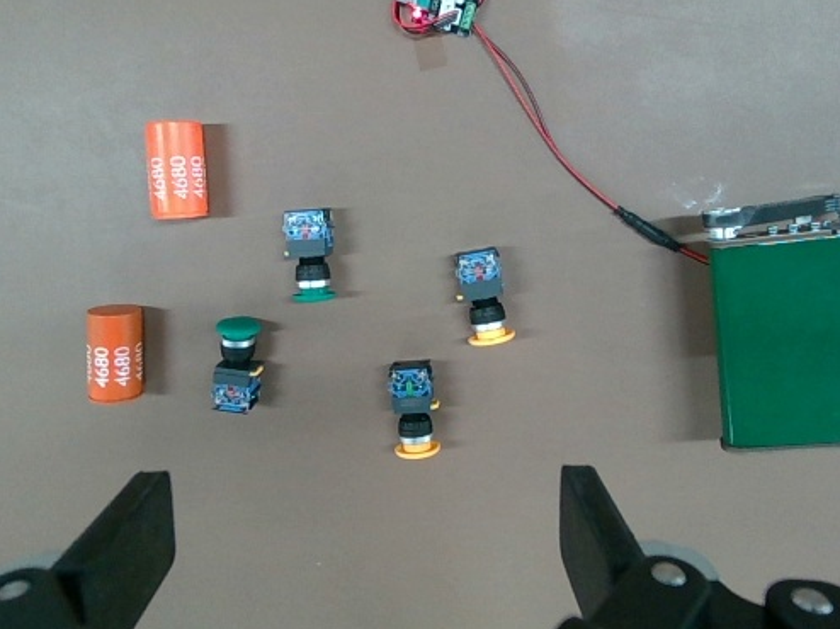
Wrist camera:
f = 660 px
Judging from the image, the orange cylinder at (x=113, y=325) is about 8 cm long.
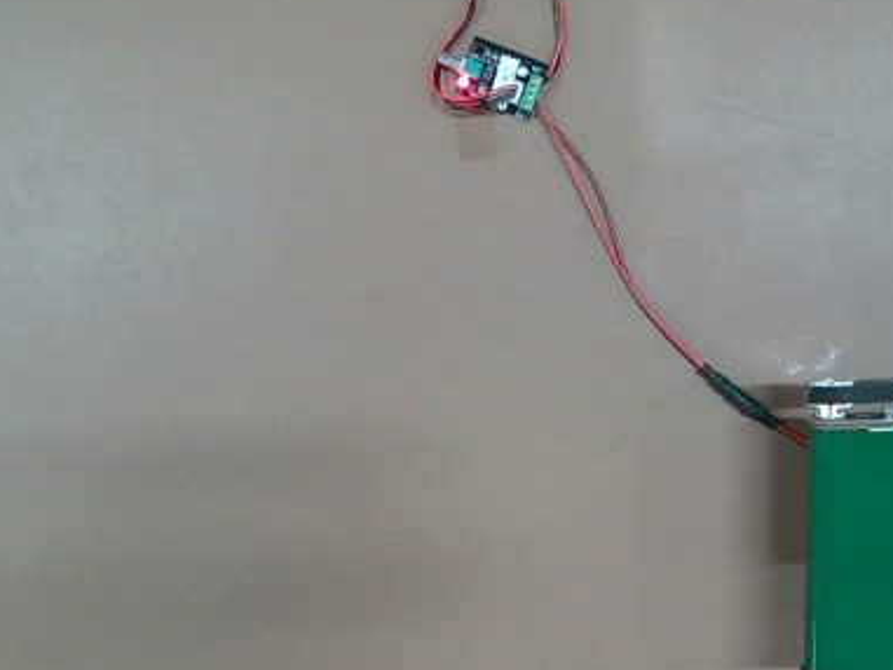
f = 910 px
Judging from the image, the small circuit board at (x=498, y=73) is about 5 cm long.
